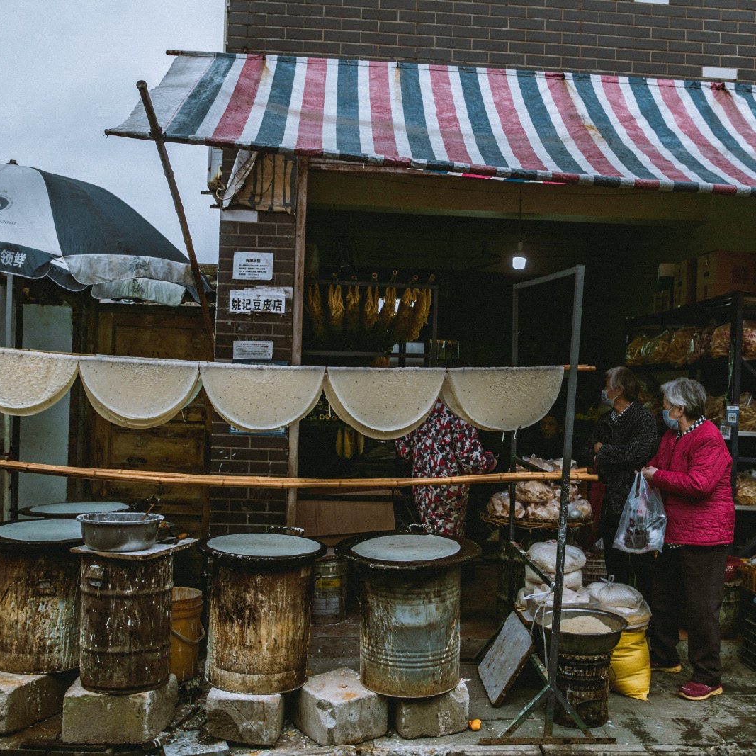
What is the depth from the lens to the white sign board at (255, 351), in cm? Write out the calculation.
Opposite edges: (232, 349), (272, 350)
Actual size across the view ≈ 35.4 cm
Size in pixels = sqrt((272 - 232)^2 + (350 - 349)^2) = 40 px
Focal length ≈ 660 px
Depth = focal length * actual size / size in pixels = 660 * 35.4 / 40 = 584.1 cm
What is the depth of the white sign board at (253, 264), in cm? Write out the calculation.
Opposite edges: (232, 265), (273, 265)
Actual size across the view ≈ 36.2 cm
Size in pixels = 273 - 232 = 41 px
Depth = focal length * actual size / size in pixels = 660 * 36.2 / 41 = 582.7 cm
